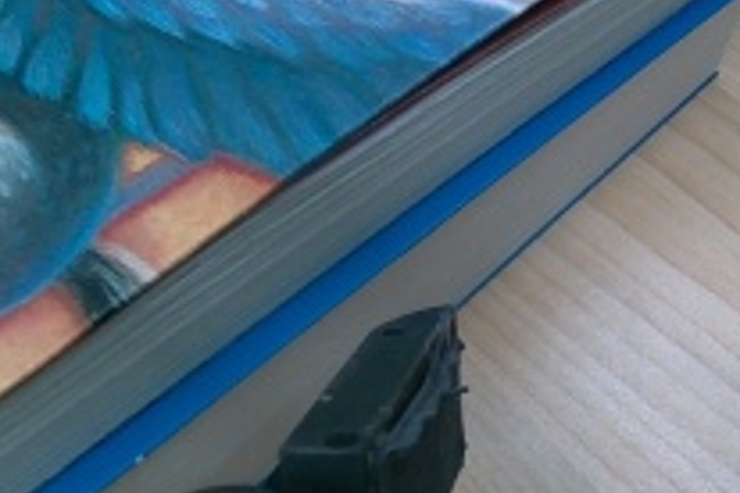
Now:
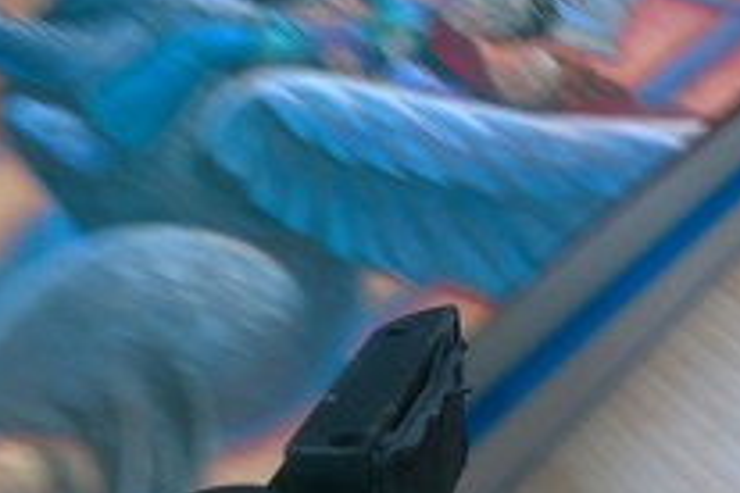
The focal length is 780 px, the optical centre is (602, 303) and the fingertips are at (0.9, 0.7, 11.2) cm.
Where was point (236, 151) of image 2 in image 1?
out of view
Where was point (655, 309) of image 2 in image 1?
[511, 219]
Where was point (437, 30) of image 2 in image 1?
out of view
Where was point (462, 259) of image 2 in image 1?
[246, 129]
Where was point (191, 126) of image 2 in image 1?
out of view
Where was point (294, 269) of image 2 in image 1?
[32, 139]
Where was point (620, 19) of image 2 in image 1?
out of view
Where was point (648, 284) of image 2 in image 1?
[496, 186]
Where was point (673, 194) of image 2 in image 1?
[514, 72]
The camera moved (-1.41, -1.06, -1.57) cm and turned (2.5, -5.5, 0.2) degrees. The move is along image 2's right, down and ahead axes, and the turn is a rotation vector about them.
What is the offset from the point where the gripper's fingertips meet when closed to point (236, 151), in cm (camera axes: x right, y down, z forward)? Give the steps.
Same point in image 1: out of view, so can't triangulate
Estimated depth ≈ 13.3 cm
Right of the camera = (x - centre x) · depth / focal length = (236 - 602) · 13.3 / 780 = -6.2 cm
Down from the camera = (y - centre y) · depth / focal length = (151 - 303) · 13.3 / 780 = -2.6 cm
Offset = (right, down, depth) - fingertips = (-6.2, -2.6, 13.3) - (0.9, 0.7, 11.2) = (-7.1, -3.3, 2.1) cm
If I closed now, would that point be between the fingertips? no
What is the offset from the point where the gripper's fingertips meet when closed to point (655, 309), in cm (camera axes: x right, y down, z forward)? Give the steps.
Same point in image 1: (511, 219)
Lens distortion: small
Without the rotation = (511, 219) rotated by (-2.5, 5.5, -0.2) degrees = (586, 254)
Parallax in x = 586 - 655 = -69 px
Pixels from centre = 586 - 602 = -16 px
Depth = (focal length · move right - pixels from centre · move ahead) / parallax = (780 · (-1.41) - (-16) · (-1.57)) / (-69) = (-1099.8 - 25.12) / (-69) = -1124.92 / (-69) = 16.3 cm
Right of the camera = (x - centre x) · depth / focal length = (655 - 602) · 16.3 / 780 = 1.1 cm
Down from the camera = (y - centre y) · depth / focal length = (309 - 303) · 16.3 / 780 = 0.1 cm
Offset = (right, down, depth) - fingertips = (1.1, 0.1, 16.3) - (0.9, 0.7, 11.2) = (0.2, -0.6, 5.1) cm
If I closed now, would that point be between the fingertips? no
